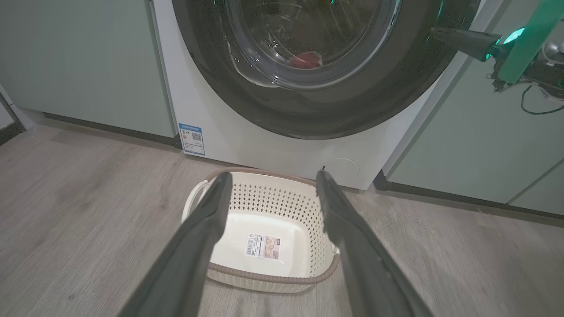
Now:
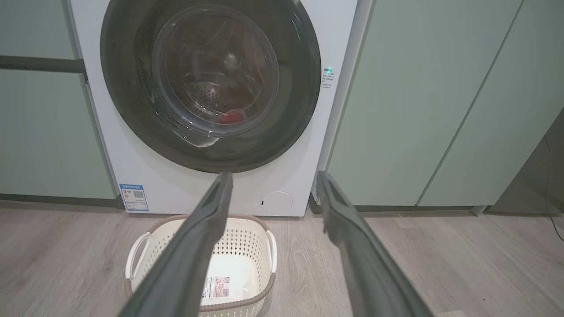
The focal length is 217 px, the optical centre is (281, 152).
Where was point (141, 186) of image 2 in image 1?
[199, 129]
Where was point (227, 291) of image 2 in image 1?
[277, 253]
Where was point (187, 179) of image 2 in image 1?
[246, 129]
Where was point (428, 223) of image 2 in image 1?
[512, 225]
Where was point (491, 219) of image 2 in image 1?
out of view
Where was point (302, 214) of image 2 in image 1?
[365, 187]
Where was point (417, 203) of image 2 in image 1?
[508, 202]
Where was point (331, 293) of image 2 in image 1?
hidden
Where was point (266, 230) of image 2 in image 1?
hidden
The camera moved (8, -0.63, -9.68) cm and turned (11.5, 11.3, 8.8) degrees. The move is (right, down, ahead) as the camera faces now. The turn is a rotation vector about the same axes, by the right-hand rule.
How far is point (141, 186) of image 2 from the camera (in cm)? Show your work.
Same point in image 1: (199, 129)
Lens distortion: small
With the camera's turn undone = (199, 129) rotated by (-11.5, -11.3, -8.8) degrees = (145, 190)
Disparity in x = 145 - 141 = 4 px, too small to triangulate
Depth by eye ≈ 66.9 cm
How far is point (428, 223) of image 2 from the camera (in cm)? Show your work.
Same point in image 1: (512, 225)
Lens distortion: too large to triangulate
Depth by eye ≈ 91.8 cm
